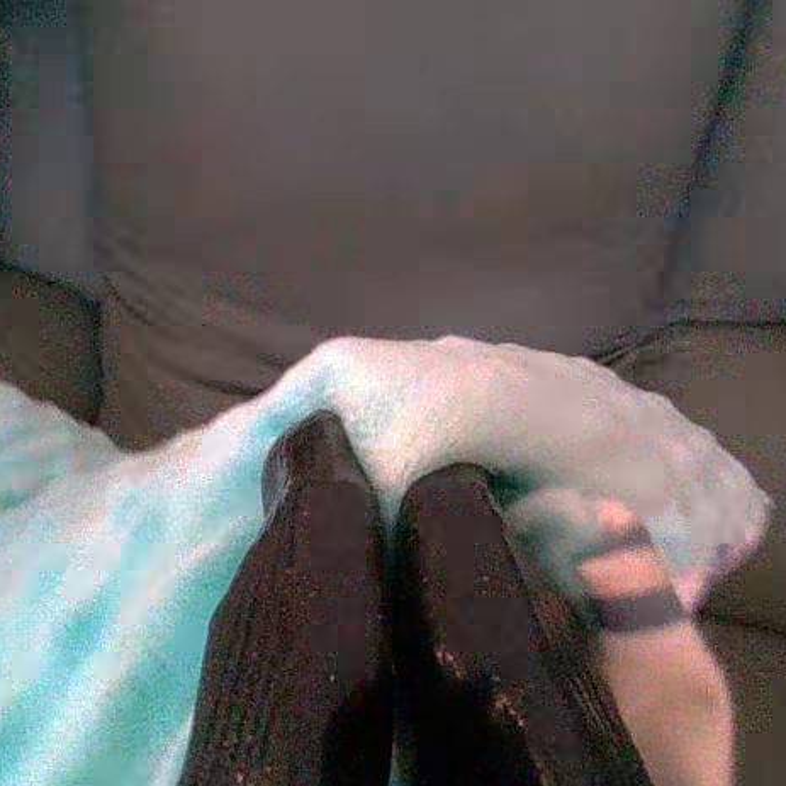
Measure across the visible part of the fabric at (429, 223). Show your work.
Real size ≈ 50.9 cm
Edges: (97, 223), (676, 223)
Size in pixels = 676 − 97 = 579 px
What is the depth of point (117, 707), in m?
0.093
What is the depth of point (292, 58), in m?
0.514
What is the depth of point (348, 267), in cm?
55.9
